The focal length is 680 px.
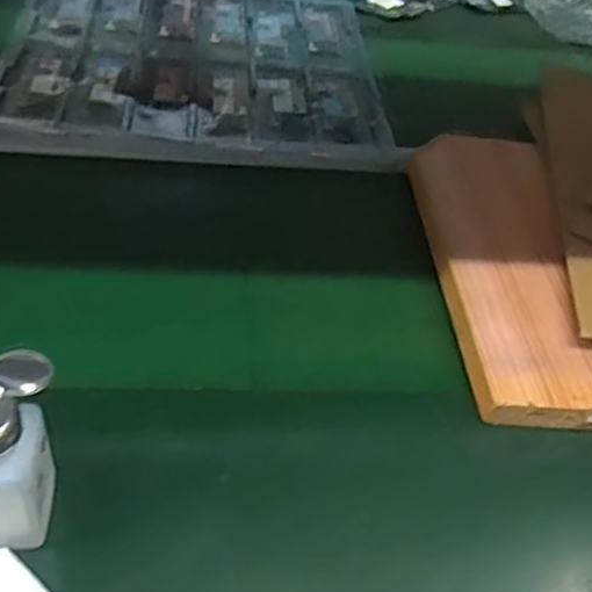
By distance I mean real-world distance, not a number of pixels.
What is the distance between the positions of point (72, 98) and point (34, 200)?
125 millimetres

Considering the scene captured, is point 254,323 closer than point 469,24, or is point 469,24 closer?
point 254,323

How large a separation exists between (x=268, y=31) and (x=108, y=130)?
329 mm

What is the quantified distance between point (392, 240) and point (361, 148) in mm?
107

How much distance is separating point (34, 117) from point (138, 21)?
28.2 cm

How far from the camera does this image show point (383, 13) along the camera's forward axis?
1048 millimetres

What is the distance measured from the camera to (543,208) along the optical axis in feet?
2.231

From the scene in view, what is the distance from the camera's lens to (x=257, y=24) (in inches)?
36.71

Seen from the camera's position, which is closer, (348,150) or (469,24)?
(348,150)

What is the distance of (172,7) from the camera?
0.928m

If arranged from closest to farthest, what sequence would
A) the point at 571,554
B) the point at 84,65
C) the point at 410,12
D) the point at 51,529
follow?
the point at 51,529, the point at 571,554, the point at 84,65, the point at 410,12

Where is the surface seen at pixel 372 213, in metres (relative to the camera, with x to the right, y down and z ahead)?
(0.082, -0.090, 0.750)

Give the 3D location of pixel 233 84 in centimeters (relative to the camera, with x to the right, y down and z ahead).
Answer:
(-7.5, -25.2, 81.5)

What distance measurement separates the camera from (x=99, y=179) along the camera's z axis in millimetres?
782

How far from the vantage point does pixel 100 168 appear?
77.8cm

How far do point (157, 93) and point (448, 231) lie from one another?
1.223 ft

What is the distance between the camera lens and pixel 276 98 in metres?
0.809

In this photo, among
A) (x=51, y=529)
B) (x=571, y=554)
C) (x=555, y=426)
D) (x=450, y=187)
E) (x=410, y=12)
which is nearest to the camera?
(x=51, y=529)

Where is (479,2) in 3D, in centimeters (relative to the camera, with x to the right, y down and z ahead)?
(29.5, -47.2, 112.8)

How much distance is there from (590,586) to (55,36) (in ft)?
2.610

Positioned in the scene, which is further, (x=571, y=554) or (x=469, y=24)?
(x=469, y=24)

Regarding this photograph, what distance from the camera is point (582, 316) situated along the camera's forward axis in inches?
21.90

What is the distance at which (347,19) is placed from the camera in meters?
0.985
